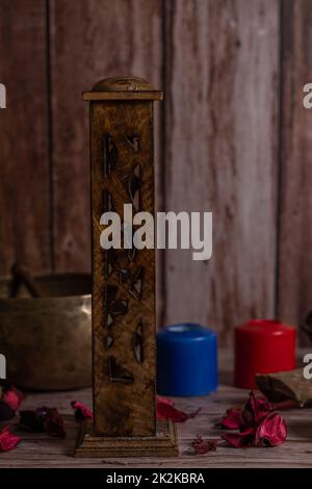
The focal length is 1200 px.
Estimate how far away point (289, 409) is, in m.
1.041
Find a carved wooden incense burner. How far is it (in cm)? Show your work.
Position in the image: (123, 278)
Opposite edges: (120, 78), (126, 453)
Apparent size = √((126 − 120)² + (453 − 78)²) = 375 px
True size ≈ 28.9 cm
Depth = focal length × true size ÷ apparent size = 1200 × 28.9 ÷ 375 = 92.5 cm
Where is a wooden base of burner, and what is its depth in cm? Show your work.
Position in the image: (127, 444)
Opposite edges: (76, 444), (177, 443)
Apparent size = √((177 − 76)² + (444 − 443)²) = 101 px
True size ≈ 7.8 cm
Depth = focal length × true size ÷ apparent size = 1200 × 7.8 ÷ 101 = 92.7 cm
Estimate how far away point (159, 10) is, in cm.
126.1
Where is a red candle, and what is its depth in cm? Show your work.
Position in the image: (262, 350)
Opposite edges: (234, 378), (290, 326)
Apparent size = √((290 − 234)² + (378 − 326)²) = 76 px
True size ≈ 7.1 cm
Depth = focal length × true size ÷ apparent size = 1200 × 7.1 ÷ 76 = 112.1 cm
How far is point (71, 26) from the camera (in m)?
1.264
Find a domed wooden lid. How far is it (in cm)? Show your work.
Position in the image: (123, 89)
Opposite edges: (83, 93), (161, 92)
Apparent size = √((161 − 83)² + (93 − 92)²) = 78 px
True size ≈ 5.9 cm
Depth = focal length × true size ÷ apparent size = 1200 × 5.9 ÷ 78 = 90.8 cm
